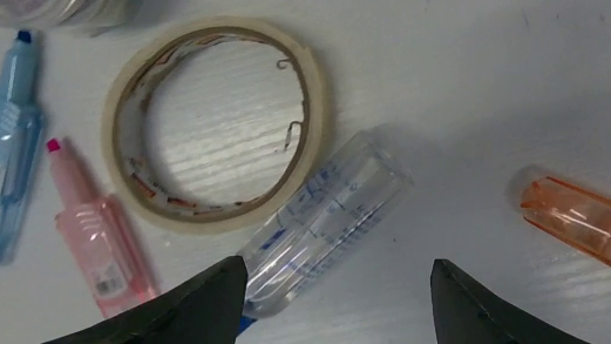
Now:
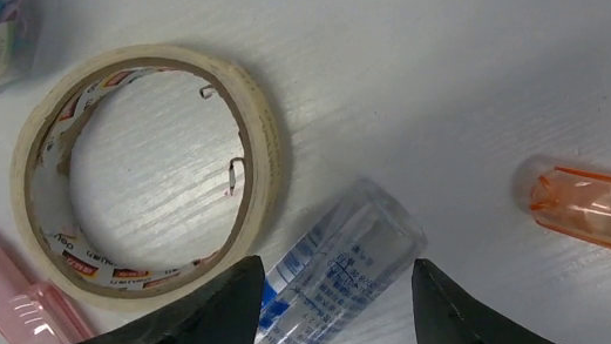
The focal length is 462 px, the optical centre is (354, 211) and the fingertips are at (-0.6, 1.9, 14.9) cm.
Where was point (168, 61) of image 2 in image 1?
[256, 34]
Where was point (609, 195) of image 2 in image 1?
[585, 206]
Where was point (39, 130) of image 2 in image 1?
[138, 70]
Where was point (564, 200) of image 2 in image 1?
[549, 203]
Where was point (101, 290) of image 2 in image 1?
[159, 210]
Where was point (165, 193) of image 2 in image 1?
[225, 141]
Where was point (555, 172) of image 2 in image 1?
[546, 180]
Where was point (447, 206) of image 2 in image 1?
[454, 192]
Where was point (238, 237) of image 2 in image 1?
[283, 187]
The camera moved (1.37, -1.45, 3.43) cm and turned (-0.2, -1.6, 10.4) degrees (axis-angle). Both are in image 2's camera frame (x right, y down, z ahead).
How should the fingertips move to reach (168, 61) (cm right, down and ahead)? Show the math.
In image 1: (256, 34)
Lens distortion: small
With the camera's turn undone = (256, 34) rotated by (0.2, 1.6, -10.4) degrees = (239, 53)
Shift in x = 239 - 168 = 71 px
Pixels from centre = 239 - 354 = -115 px
Depth = (focal length · move right - pixels from centre · move ahead) / shift = (462 · 1.37 - (-115) · 3.43) / 71 = (632.94 - (-394.45)) / 71 = 1027.39 / 71 = 14.5 cm
Right of the camera = (x - centre x) · depth / focal length = (168 - 354) · 14.5 / 462 = -5.8 cm
Down from the camera = (y - centre y) · depth / focal length = (61 - 211) · 14.5 / 462 = -4.7 cm
Offset = (right, down, depth) - fingertips = (-5.8, -4.7, 14.5) - (-0.6, 1.9, 14.9) = (-5.2, -6.6, -0.4) cm
Between the fingers? no
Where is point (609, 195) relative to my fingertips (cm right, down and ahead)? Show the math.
In image 1: (585, 206)
Lens distortion: small
With the camera's turn undone = (585, 206) rotated by (0.2, 1.6, -10.4) degrees = (596, 161)
Shift in y = 161 - 195 = -34 px
Pixels from centre = 161 - 211 = -50 px
Depth = (focal length · move down - pixels from centre · move ahead) / shift = (462 · (-1.45) - (-50) · 3.43) / (-34) = (-669.9 - (-171.5)) / (-34) = -498.4 / (-34) = 14.7 cm
Right of the camera = (x - centre x) · depth / focal length = (609 - 354) · 14.7 / 462 = 8.1 cm
Down from the camera = (y - centre y) · depth / focal length = (195 - 211) · 14.7 / 462 = -0.5 cm
Offset = (right, down, depth) - fingertips = (8.1, -0.5, 14.7) - (-0.6, 1.9, 14.9) = (8.7, -2.4, -0.2) cm
Between the fingers? no
